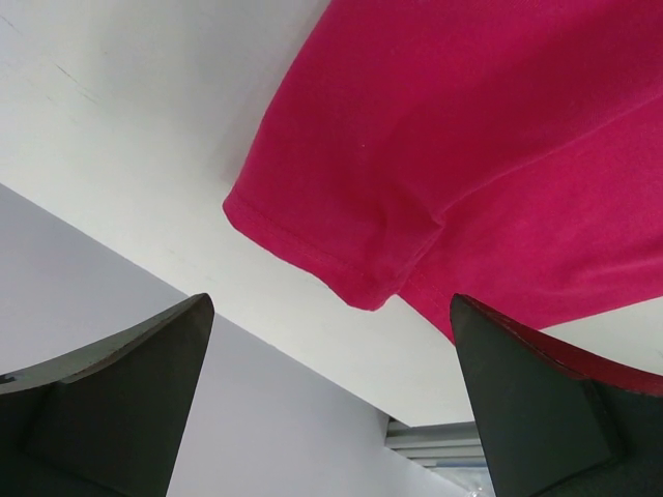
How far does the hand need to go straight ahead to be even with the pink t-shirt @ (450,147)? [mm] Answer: 43
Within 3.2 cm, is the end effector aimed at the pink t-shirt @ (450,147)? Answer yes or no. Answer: No.
